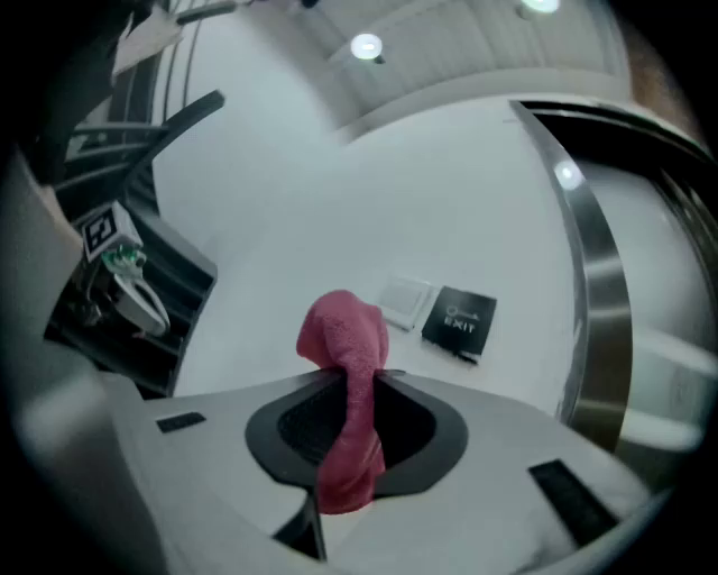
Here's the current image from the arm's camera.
Say the depth of pixel (346, 339). (in cm) 9.2cm.
Say the depth of pixel (374, 213). (in cm) 46.8cm.
Say the depth of pixel (227, 354). (in cm) 44.4cm.
Say the depth of pixel (398, 197). (in cm) 46.1cm.
